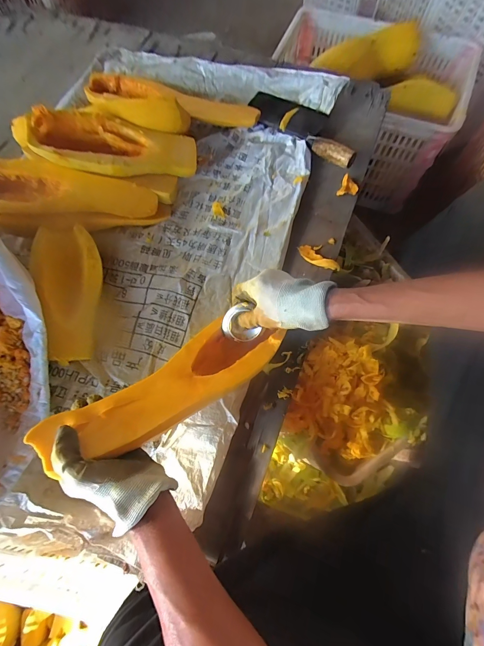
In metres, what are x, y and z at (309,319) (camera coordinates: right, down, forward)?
(0.081, -0.003, 0.360)

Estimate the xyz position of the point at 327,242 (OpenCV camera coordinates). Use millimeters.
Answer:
(152, -141, 540)

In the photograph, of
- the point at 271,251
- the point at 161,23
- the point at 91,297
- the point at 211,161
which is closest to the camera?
the point at 91,297

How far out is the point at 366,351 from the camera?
1.594 feet

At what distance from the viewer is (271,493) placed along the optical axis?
0.69 metres

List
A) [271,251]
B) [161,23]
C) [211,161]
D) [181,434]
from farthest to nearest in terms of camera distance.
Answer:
[161,23] → [211,161] → [271,251] → [181,434]

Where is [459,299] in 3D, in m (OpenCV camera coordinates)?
(0.225, -0.023, 0.315)

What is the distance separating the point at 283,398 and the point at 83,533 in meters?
0.32

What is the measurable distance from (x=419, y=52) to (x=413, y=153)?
24.7cm

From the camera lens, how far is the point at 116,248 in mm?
510

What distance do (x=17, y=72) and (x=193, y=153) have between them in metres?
0.43

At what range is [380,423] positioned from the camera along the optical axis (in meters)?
0.49

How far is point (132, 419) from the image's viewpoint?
324 millimetres

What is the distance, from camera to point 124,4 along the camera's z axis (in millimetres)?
1138

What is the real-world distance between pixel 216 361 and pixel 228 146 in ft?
1.42

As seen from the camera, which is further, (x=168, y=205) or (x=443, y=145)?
(x=443, y=145)

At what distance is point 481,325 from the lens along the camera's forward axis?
31.9 cm

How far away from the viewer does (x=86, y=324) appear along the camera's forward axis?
0.45m

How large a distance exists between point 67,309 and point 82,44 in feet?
2.06

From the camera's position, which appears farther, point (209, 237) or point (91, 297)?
point (209, 237)

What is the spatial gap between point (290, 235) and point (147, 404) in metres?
0.37

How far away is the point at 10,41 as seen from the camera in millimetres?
636
